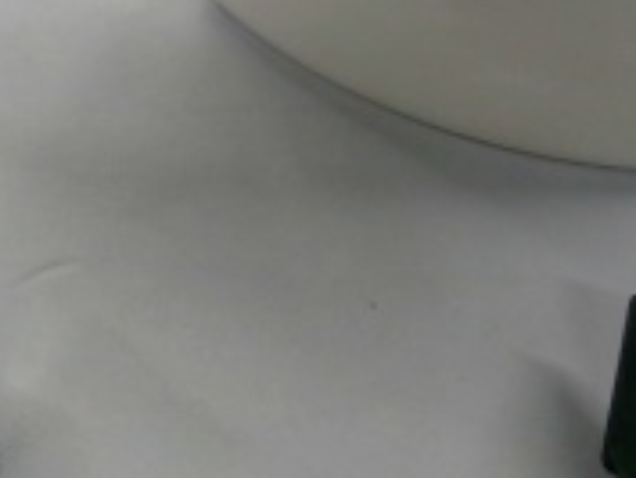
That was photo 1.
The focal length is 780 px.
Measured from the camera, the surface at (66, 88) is 12.9 cm away.
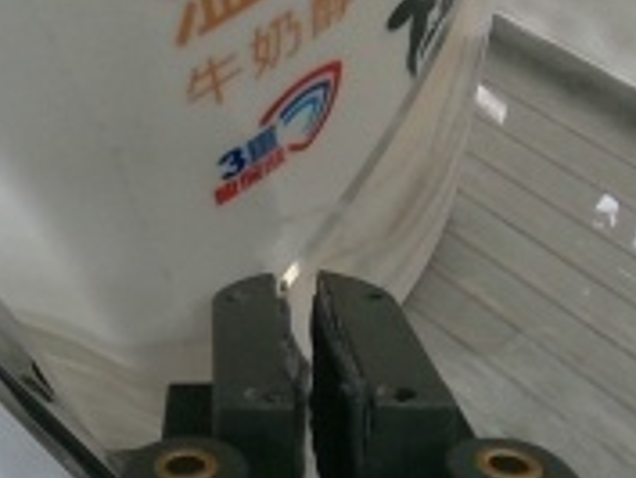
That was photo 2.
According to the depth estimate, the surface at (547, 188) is 18.9 cm from the camera.
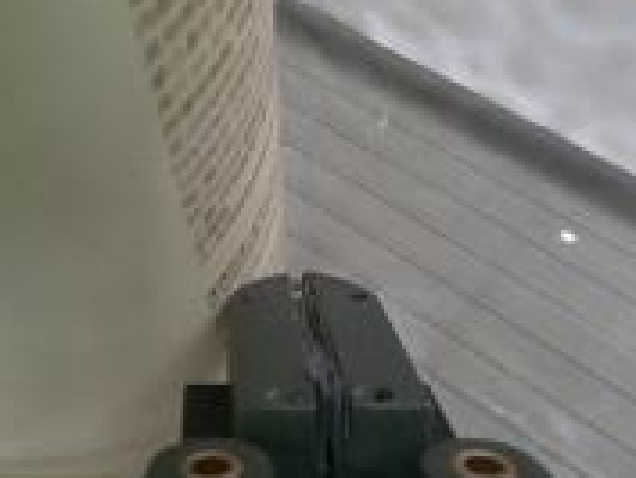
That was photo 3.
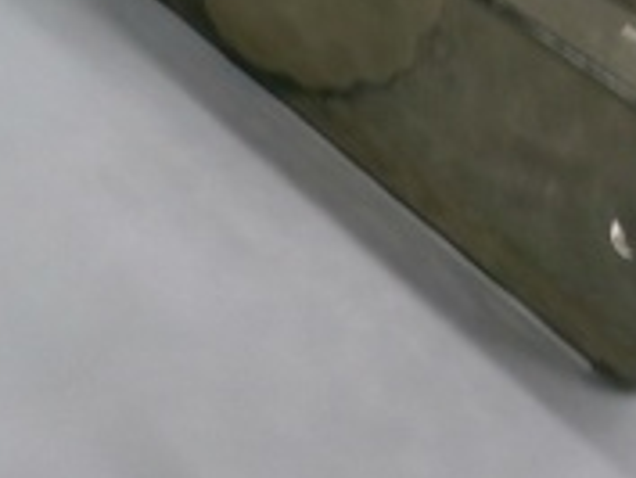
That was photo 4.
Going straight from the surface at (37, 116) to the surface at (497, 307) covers 15.0 cm.
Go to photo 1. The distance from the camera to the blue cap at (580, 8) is 10.3 cm.
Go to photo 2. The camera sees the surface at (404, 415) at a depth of 7.6 cm.
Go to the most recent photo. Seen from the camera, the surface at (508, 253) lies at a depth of 21.7 cm.
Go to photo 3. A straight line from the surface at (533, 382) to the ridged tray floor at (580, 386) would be 0.9 cm long.
